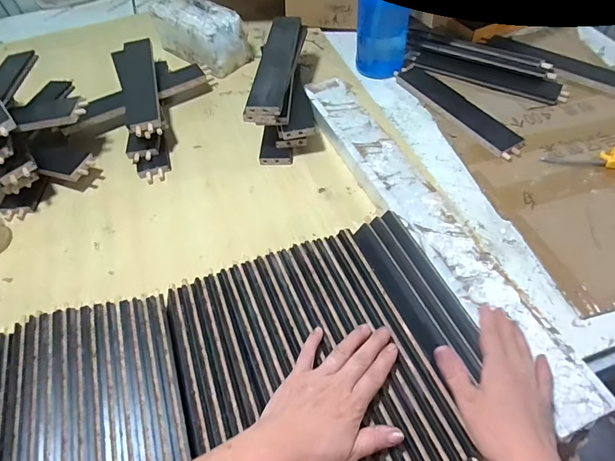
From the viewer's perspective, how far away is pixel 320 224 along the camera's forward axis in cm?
61.3

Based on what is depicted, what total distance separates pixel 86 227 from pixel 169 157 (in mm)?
185

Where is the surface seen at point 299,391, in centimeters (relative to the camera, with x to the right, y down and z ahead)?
(-0.7, 15.7, 39.3)

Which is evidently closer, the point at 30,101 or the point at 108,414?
the point at 108,414

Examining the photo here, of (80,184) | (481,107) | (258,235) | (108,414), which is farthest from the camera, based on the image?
(481,107)

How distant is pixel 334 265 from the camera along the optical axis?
0.512 meters

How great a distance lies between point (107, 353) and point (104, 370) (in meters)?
0.019

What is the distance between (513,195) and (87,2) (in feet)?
4.157

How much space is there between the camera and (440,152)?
0.718 metres

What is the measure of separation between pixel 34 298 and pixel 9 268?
85mm

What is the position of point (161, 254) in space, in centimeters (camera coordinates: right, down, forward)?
(-21.9, 3.6, 60.5)

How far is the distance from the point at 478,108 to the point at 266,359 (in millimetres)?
612

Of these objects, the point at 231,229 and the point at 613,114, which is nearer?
the point at 231,229

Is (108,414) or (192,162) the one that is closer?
(108,414)

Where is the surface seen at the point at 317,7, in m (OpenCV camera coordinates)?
(0.023, -0.524, 0.948)

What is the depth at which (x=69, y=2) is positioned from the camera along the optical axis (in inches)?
45.79

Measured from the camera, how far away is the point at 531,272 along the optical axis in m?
0.561

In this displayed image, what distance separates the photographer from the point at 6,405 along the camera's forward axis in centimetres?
44.7

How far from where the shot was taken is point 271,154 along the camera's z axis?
0.707 metres

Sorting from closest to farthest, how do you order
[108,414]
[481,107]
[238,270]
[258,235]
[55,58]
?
[108,414], [238,270], [258,235], [481,107], [55,58]

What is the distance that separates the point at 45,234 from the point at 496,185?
0.732 m

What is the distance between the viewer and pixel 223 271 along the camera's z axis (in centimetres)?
51.9

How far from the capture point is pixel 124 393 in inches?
17.27
